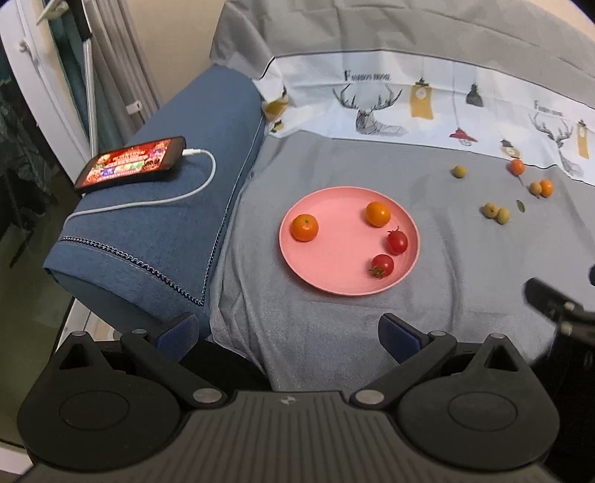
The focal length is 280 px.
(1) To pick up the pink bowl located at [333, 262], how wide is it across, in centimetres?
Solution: About 20.1 centimetres.
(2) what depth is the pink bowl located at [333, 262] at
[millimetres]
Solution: About 381 millimetres.
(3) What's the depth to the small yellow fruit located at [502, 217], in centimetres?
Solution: About 37.9 centimetres from the camera.
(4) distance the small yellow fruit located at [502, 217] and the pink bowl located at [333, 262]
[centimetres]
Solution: I get 32.2 centimetres.
